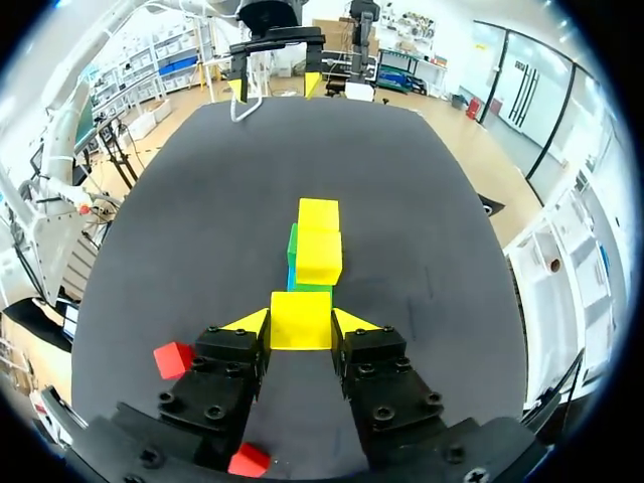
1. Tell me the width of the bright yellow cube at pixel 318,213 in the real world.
~1.1 inches
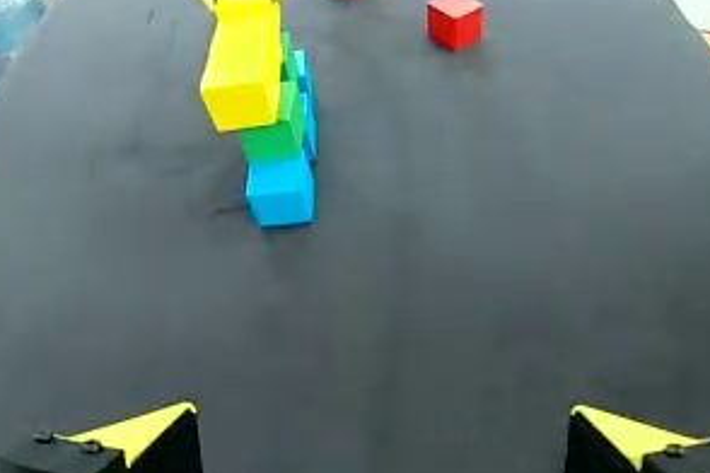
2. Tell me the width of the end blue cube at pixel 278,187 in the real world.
~1.4 inches
